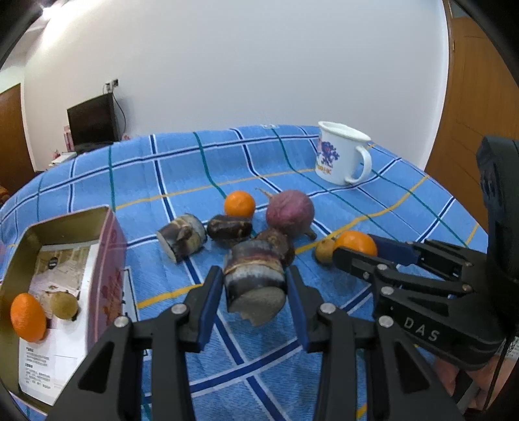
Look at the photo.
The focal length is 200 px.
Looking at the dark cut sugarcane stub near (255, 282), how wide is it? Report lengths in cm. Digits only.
3.4
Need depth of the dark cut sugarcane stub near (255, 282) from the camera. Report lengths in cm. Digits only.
10.2
